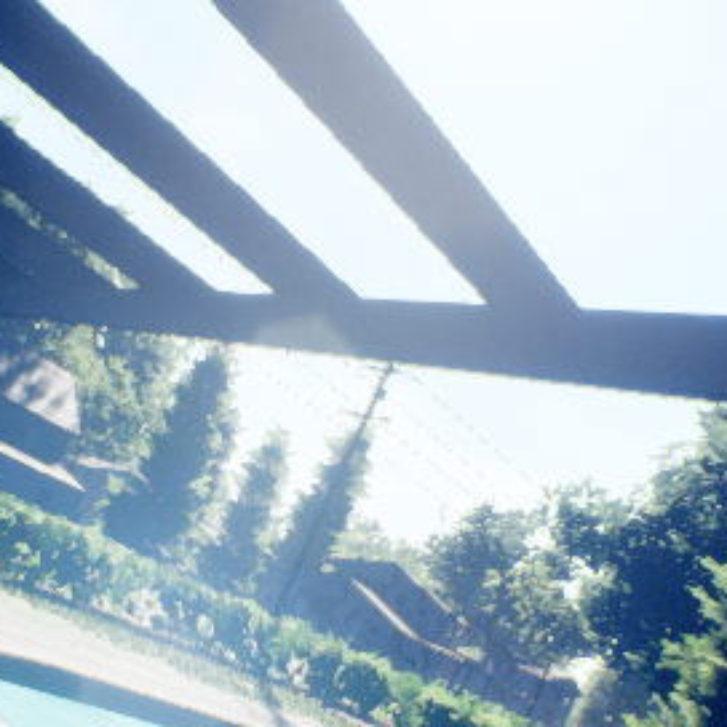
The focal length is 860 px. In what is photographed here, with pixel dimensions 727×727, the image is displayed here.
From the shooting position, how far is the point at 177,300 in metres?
3.11

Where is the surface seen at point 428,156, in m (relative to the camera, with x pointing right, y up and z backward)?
(0.12, 0.41, -1.93)

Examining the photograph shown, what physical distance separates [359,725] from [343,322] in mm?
21965

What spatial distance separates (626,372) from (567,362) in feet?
0.46

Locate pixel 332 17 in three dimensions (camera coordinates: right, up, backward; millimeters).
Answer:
(-76, 611, -1706)

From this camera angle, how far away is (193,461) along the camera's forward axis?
2040 inches

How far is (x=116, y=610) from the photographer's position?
21.3m

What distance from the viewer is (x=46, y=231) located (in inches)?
2857

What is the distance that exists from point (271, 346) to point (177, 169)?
0.60 metres

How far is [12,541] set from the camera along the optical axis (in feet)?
60.1

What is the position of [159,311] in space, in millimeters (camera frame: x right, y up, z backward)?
(-772, 175, -3154)

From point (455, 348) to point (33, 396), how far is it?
5943 centimetres

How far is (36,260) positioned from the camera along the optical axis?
376 cm

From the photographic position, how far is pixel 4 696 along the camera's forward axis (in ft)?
34.6

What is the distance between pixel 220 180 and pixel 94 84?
44 cm

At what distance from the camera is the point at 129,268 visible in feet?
10.5

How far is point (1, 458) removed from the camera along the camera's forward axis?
1945 inches

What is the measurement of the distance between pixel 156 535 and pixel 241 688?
33.7 metres
